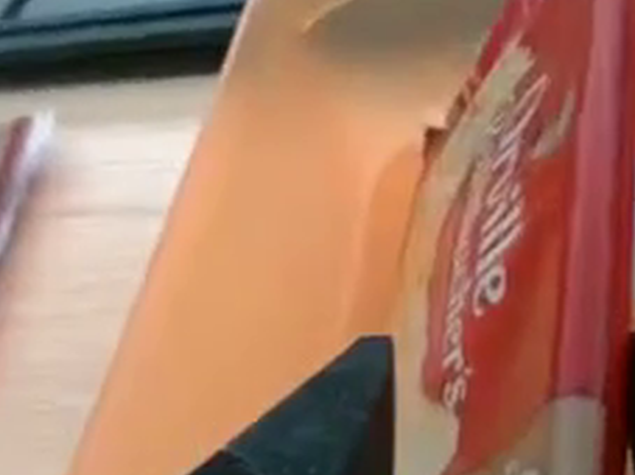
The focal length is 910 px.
distance from camera to the popcorn bag at pixel (541, 266)?
A. 6.2 cm
B. 19.1 cm
C. 10.9 cm
C
Say which is more distant from the camera: the surface at (474, 224) or the surface at (328, 333).
A. the surface at (474, 224)
B. the surface at (328, 333)
B
Is the surface at (432, 317) nearer to the point the photo was taken from than the surface at (608, 143)?
A. No
B. Yes
A
Estimate the distance from the camera to the surface at (560, 127).
A. 20.9 cm
B. 12.0 cm
B
Has the surface at (532, 331) got more than 20 cm of space between it and the camera?
A. No
B. Yes
A
Find the distance between the surface at (516, 294) and the camera.
A. 11.4 cm
B. 5.2 cm
A
I'm wondering how far the popcorn bag at pixel (541, 266) is from the surface at (328, 333).
A. 11.4 cm
B. 5.1 cm
C. 7.7 cm
A
